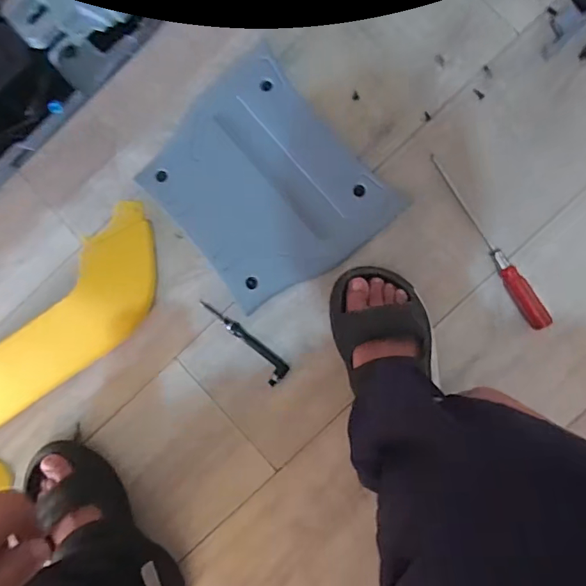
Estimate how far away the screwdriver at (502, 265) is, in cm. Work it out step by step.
Edge pixels: (430, 155), (545, 328)
Real size parallel to the image plane ≈ 26.2 cm
Size in pixels = √((545 - 430)² + (328 - 155)²) = 208 px
Focal length ≈ 480 px
Distance from the camera = focal length × real size / size in pixels = 480 × 26.2 / 208 = 60.5 cm
